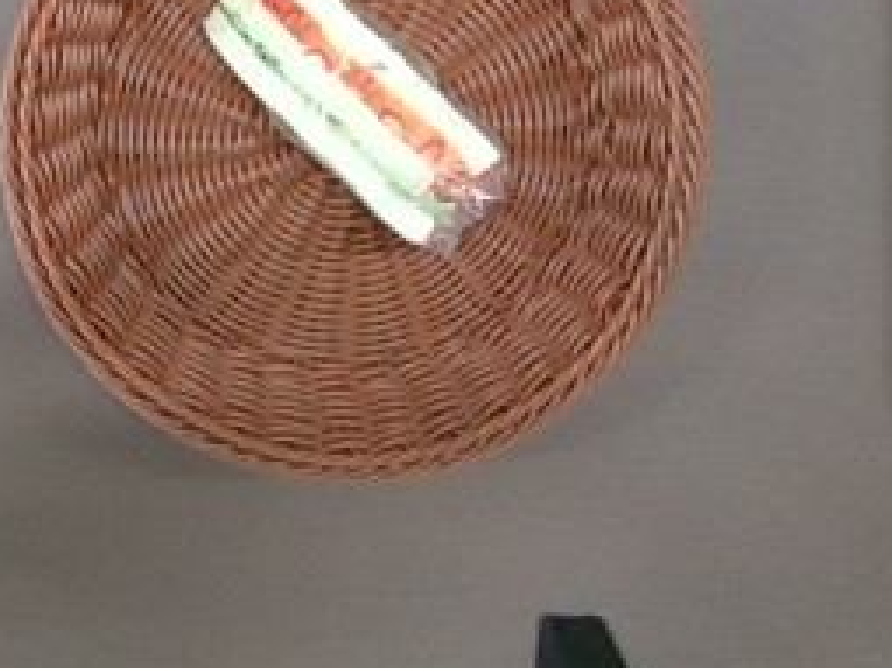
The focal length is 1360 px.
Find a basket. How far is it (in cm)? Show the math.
Position in the image: (134, 264)
Edge pixels: (1, 129), (704, 129)
Apparent size = 704 - 1 = 703 px
True size: about 28.9 cm
Distance from the camera = focal length * true size / apparent size = 1360 * 28.9 / 703 = 55.9 cm
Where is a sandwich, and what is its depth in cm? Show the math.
Position in the image: (351, 96)
Edge pixels: (307, 148), (398, 51)
Apparent size = sqrt((398 - 307)^2 + (148 - 51)^2) = 133 px
True size: about 5.1 cm
Distance from the camera = focal length * true size / apparent size = 1360 * 5.1 / 133 = 52.2 cm
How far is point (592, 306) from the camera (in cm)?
58.6
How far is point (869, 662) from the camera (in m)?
0.655
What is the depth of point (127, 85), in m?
0.600
